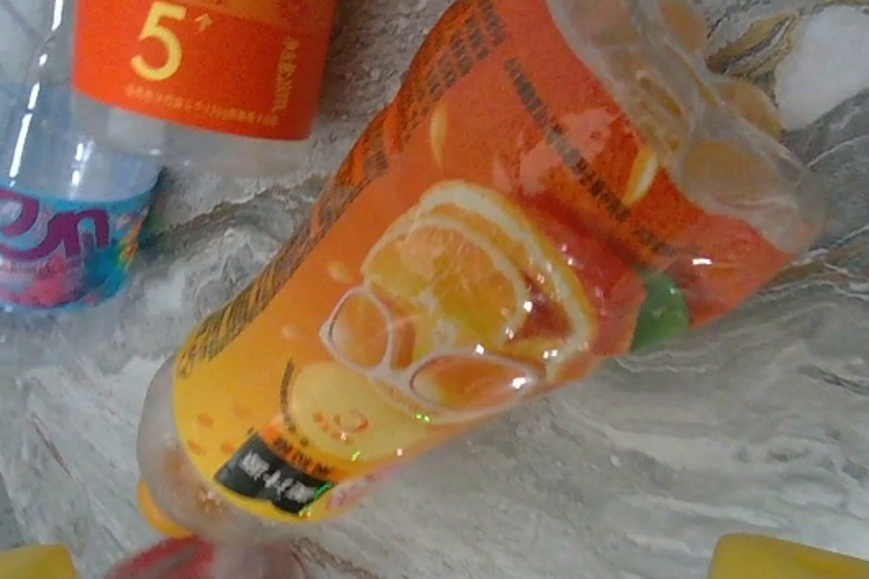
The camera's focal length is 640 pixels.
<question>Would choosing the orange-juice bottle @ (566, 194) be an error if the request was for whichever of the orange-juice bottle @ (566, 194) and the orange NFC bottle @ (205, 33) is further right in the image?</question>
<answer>no</answer>
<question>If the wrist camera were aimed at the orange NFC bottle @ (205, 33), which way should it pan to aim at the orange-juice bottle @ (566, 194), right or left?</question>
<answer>right</answer>
